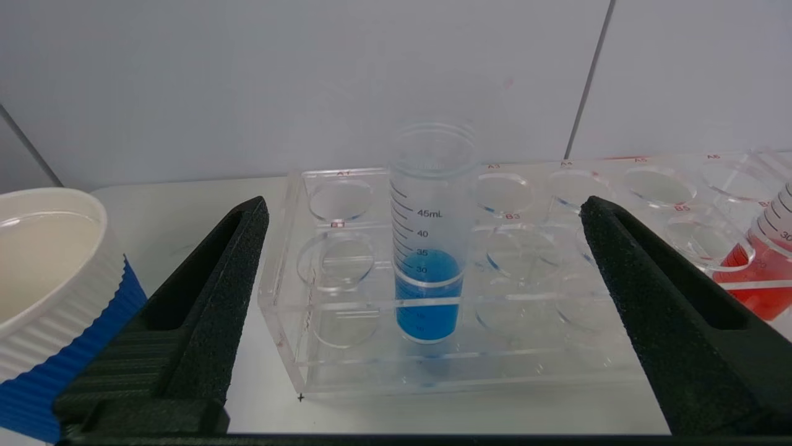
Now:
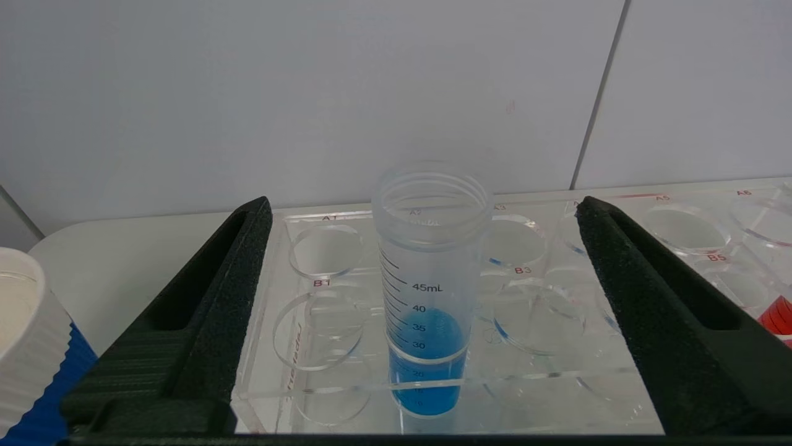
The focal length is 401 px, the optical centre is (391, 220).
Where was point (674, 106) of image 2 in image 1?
[652, 73]
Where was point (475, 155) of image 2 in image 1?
[470, 118]
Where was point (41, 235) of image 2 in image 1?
hidden
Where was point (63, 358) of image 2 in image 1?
[117, 288]
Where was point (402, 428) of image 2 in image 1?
[406, 354]
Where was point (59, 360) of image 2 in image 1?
[114, 289]
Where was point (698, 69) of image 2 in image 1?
[675, 38]
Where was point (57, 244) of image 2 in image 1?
hidden
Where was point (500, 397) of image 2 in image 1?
[491, 326]
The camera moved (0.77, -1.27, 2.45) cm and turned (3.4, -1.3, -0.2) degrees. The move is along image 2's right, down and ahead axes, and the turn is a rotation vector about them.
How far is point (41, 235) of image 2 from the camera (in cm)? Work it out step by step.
In image 1: hidden, so can't triangulate
Estimated depth ~ 32.4 cm
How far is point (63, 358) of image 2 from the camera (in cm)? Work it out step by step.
In image 1: (117, 288)
Lens distortion: small
With the camera's turn undone = (117, 288) rotated by (-3.4, 1.3, 0.2) degrees = (127, 311)
Parallax in x = 127 - 63 = 64 px
Pixels from centre = 127 - 391 = -264 px
Depth = (focal length * move right - pixels from centre * move ahead) / parallax = (401 * 0.77 - (-264) * 2.45) / 64 = (308.77 - (-646.8)) / 64 = 955.57 / 64 = 14.9 cm
